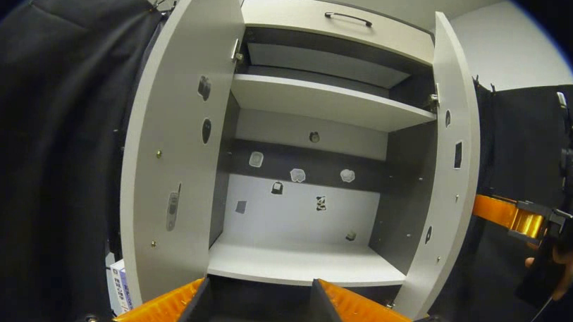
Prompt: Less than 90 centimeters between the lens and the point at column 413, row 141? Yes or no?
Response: yes

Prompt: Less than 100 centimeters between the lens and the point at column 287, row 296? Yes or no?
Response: yes

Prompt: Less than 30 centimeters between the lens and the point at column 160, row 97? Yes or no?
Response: yes

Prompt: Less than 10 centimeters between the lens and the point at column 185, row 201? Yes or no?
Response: no

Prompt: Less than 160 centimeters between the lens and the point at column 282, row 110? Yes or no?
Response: yes

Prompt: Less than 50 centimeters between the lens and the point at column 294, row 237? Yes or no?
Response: no

